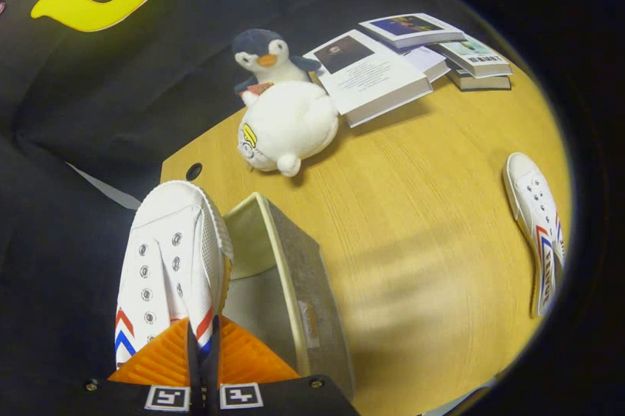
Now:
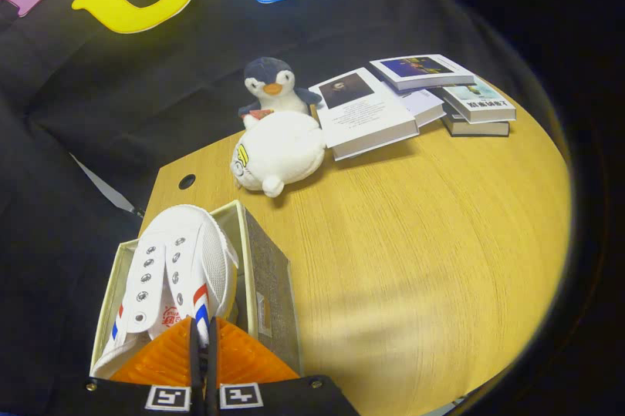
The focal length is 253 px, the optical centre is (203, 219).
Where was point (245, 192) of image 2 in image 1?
[259, 174]
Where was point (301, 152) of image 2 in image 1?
[312, 122]
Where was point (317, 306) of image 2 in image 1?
[363, 291]
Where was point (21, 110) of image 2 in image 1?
[8, 129]
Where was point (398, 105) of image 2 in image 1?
[403, 63]
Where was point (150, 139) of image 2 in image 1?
[147, 134]
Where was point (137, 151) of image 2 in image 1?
[136, 148]
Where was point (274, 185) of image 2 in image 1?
[290, 163]
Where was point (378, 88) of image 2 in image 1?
[377, 48]
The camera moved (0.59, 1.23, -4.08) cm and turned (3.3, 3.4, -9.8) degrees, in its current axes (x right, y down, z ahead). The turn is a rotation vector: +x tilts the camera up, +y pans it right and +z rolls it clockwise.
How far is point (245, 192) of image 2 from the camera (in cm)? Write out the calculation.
In image 1: (259, 174)
Lens distortion: too large to triangulate
Depth ≈ 52.6 cm
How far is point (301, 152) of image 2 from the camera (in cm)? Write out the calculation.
In image 1: (312, 122)
Lens distortion: too large to triangulate
Depth ≈ 38.6 cm
